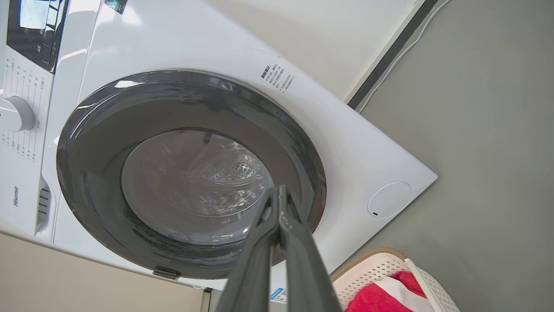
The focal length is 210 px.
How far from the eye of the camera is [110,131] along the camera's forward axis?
272 millimetres

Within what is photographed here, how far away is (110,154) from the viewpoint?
0.29m

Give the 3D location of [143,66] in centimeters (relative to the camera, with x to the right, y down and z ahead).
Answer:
(-16.5, -11.3, 25.7)

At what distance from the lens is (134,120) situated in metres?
0.27

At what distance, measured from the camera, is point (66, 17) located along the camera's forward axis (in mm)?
226

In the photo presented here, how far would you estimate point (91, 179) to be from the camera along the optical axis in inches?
11.71

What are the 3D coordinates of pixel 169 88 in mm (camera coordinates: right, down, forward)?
(-131, -84, 253)

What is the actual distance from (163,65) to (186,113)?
64 mm

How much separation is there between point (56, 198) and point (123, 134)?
194 millimetres

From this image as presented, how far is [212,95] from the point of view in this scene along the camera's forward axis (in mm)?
264

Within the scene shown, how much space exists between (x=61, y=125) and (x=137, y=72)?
0.465 feet

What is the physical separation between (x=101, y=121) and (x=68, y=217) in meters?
0.23

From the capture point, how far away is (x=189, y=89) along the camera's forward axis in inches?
10.10

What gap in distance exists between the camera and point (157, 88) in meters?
0.25
